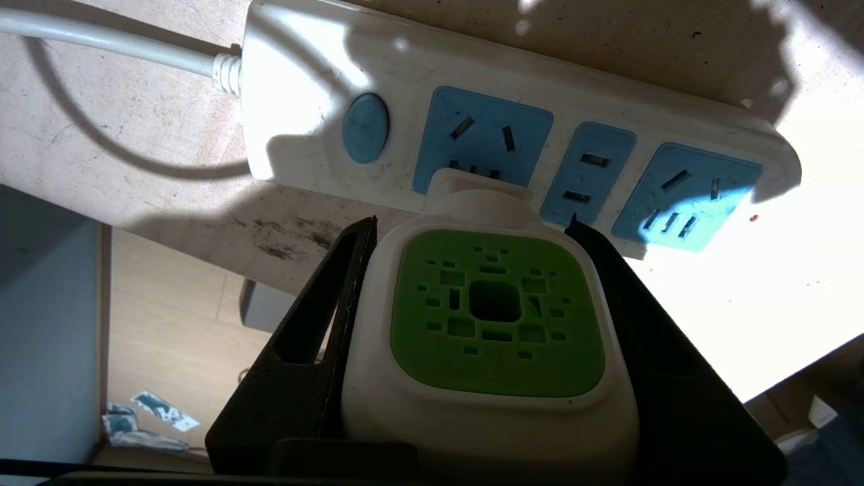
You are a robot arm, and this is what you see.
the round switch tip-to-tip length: 0.021m
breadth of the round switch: 0.014m
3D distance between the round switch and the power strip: 0.019m
